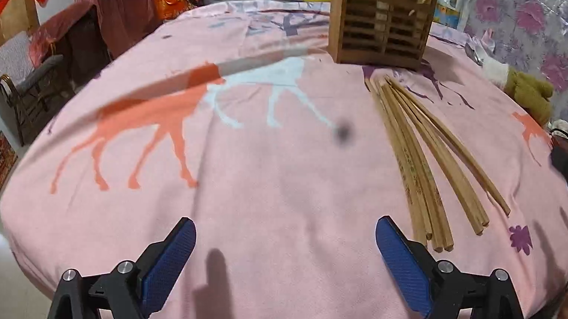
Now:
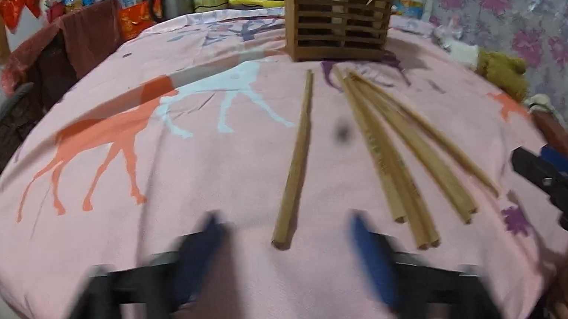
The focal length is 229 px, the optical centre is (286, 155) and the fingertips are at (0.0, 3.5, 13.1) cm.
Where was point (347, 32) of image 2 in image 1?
[388, 40]
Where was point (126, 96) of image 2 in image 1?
[171, 80]
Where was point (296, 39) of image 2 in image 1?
[340, 41]
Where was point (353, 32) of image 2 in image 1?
[394, 40]
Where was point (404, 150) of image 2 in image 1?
[431, 160]
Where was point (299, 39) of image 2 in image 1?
[343, 42]
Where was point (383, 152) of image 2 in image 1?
[413, 161]
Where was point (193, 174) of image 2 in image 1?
[244, 164]
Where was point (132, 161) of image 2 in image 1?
[181, 145]
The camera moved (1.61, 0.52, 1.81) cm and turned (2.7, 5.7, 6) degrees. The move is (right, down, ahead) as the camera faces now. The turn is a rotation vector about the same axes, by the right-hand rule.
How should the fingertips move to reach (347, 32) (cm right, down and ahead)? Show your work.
Same point in image 1: (388, 40)
Lens distortion: too large to triangulate
Depth by eye ≈ 27.7 cm
Right of the camera ≈ 8.4 cm
Down from the camera ≈ -17.1 cm
Offset = (right, down, depth) - fingertips = (8.4, -17.1, 27.7) - (0.0, 3.5, 13.1) = (8.4, -20.6, 14.6) cm
Would the fingertips close on that exact spot? no
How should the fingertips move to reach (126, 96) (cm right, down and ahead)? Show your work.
Same point in image 1: (171, 80)
Lens distortion: too large to triangulate
Depth by eye ≈ 20.7 cm
Right of the camera ≈ -18.2 cm
Down from the camera ≈ -6.7 cm
Offset = (right, down, depth) - fingertips = (-18.2, -6.7, 20.7) - (0.0, 3.5, 13.1) = (-18.2, -10.2, 7.6) cm
Would the fingertips close on that exact spot? no
